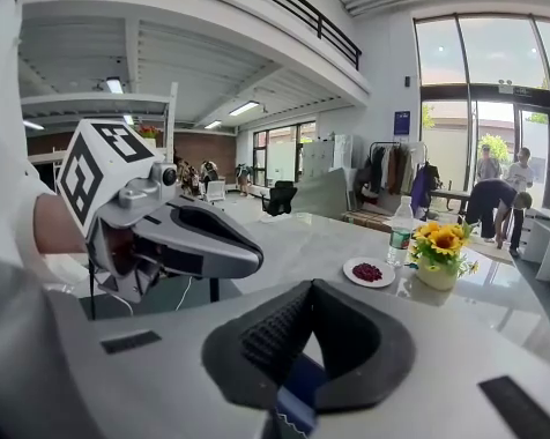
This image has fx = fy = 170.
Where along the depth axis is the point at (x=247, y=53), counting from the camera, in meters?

1.888 m.

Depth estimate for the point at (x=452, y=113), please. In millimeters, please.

1771 mm, roughly.

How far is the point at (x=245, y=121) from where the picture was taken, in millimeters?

Looks like 5544 mm.

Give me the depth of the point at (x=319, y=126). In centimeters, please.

388.0 cm.

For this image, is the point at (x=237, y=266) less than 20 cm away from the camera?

yes

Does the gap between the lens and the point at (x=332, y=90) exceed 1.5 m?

yes

